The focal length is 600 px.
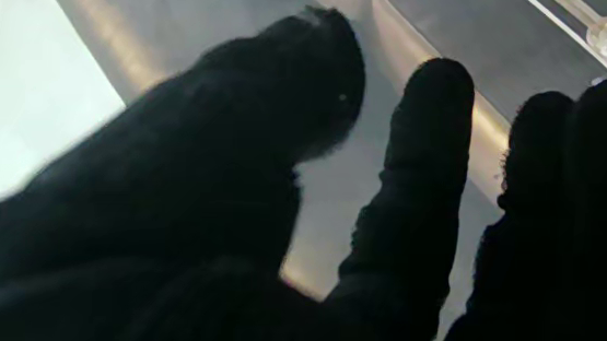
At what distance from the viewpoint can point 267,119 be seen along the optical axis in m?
0.081

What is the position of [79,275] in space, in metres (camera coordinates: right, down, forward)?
(-0.021, 0.010, 0.066)

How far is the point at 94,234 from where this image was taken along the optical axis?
2.71 inches

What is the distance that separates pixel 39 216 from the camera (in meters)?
0.070

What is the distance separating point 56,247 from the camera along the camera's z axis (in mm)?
68

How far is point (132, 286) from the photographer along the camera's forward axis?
0.065m

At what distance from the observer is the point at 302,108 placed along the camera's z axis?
0.084m

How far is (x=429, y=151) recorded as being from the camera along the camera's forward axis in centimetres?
11.4

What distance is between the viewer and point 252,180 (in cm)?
7.7

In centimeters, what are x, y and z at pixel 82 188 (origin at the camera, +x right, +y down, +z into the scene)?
(-2.3, 0.2, 7.2)

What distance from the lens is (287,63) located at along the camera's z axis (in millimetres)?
87
